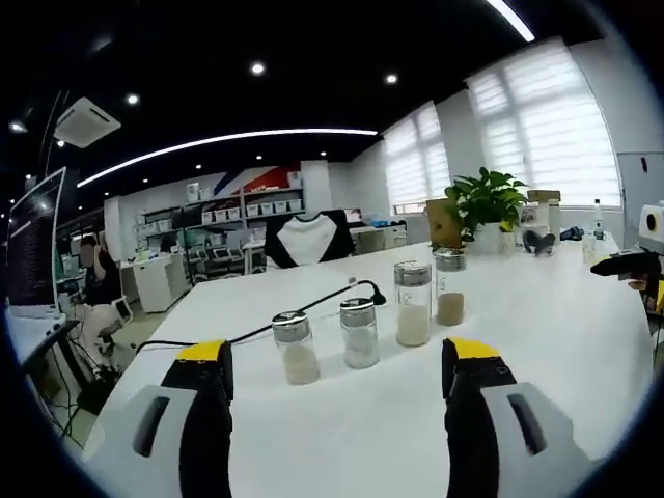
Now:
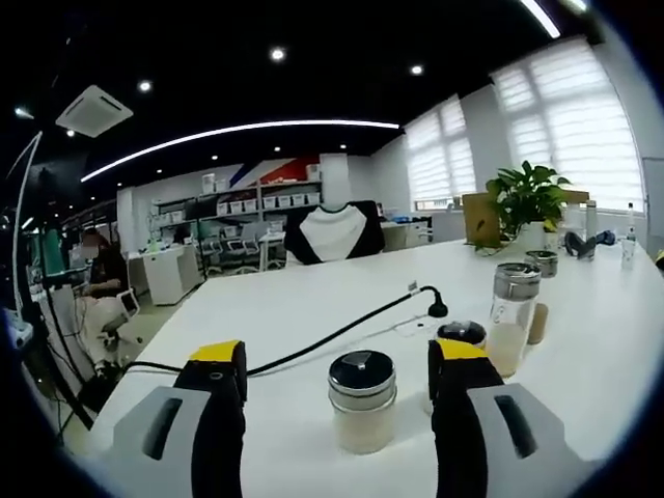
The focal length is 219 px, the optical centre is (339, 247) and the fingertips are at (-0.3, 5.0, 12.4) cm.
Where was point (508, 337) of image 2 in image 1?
[415, 317]
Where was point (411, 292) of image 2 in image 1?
[350, 284]
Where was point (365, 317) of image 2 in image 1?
[311, 305]
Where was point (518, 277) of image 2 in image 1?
[409, 269]
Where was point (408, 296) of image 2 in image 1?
[347, 288]
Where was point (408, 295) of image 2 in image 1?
[347, 287]
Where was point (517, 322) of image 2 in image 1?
[424, 305]
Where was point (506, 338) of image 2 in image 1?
[414, 318]
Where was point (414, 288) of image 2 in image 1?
[353, 282]
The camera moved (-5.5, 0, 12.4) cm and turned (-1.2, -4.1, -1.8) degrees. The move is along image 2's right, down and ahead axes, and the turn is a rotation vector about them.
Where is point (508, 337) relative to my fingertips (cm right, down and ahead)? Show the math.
Match in image 1: (415, 317)
Lens distortion: too large to triangulate
Depth by eye ≈ 15.6 cm
Right of the camera ≈ 17.0 cm
Down from the camera ≈ 9.1 cm
Offset = (right, down, depth) - fingertips = (17.0, 9.1, 15.6) - (-0.3, 5.0, 12.4) = (17.3, 4.1, 3.2) cm
Between the fingers? no
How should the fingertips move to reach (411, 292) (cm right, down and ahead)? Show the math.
Match in image 1: (350, 284)
Lens distortion: too large to triangulate
Depth by eye ≈ 32.0 cm
Right of the camera ≈ 11.1 cm
Down from the camera ≈ 6.9 cm
Offset = (right, down, depth) - fingertips = (11.1, 6.9, 32.0) - (-0.3, 5.0, 12.4) = (11.4, 1.9, 19.6) cm
Between the fingers? no
